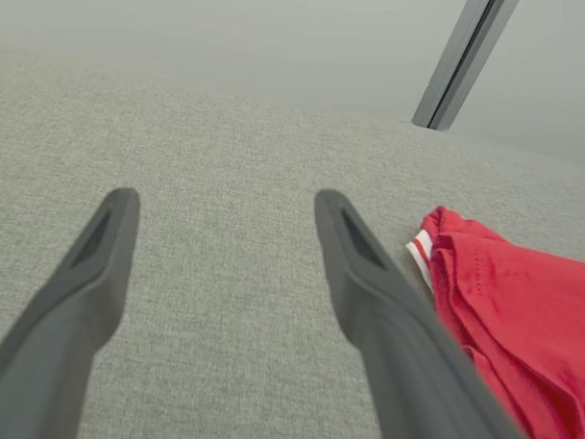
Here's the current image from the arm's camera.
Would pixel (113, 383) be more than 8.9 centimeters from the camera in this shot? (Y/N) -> Y
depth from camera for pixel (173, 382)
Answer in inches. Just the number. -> 7.4
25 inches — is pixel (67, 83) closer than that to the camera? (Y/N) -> Y
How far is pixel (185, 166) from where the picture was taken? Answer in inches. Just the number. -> 11.6
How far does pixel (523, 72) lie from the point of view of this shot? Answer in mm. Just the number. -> 719
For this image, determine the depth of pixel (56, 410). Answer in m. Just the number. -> 0.061
